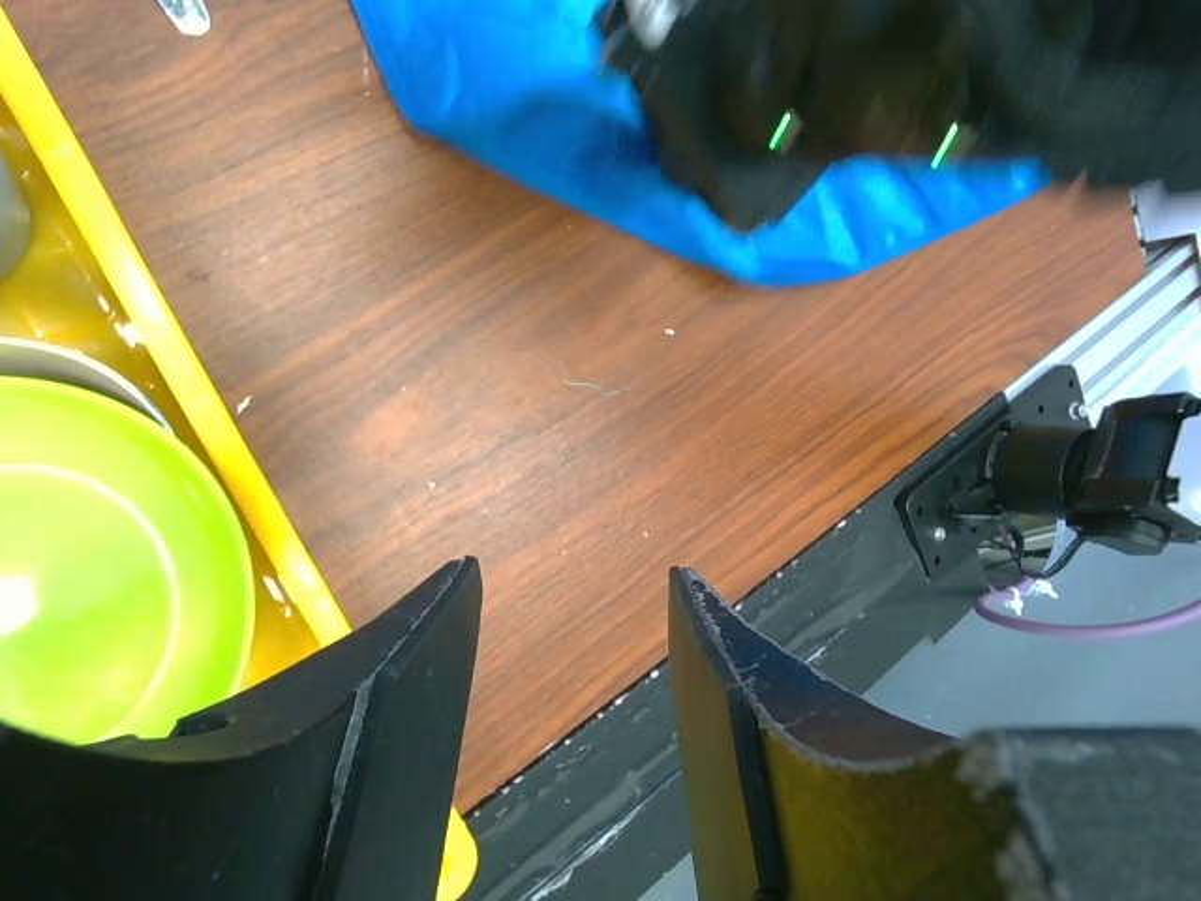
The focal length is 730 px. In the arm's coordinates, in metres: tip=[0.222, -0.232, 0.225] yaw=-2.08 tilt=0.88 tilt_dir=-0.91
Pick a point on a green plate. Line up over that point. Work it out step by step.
Green plate: at (126, 577)
Where the gripper would land: (392, 484)
Error right in the image ≈ -0.097 m
Error up in the image ≈ -0.021 m
Image right, in the arm's axes = (cos(yaw), sin(yaw)) = (cos(-2.08), sin(-2.08)) = (-0.487, -0.873)
Image up, in the arm's axes = (-sin(yaw), cos(yaw)) = (0.873, -0.487)
Move = error right × image right + error up × image up = -0.097 × (-0.487, -0.873) + (-0.021) × (0.873, -0.487) = (0.029, 0.095) m
Target = tip + move = (0.222, -0.232) + (0.029, 0.095) = (0.251, -0.137) m
Length of the move = √(0.029² + 0.095²) = 0.099 m
Lined up to begin with (within 0.02 m)? 0.099 ≥ 0.02, so no
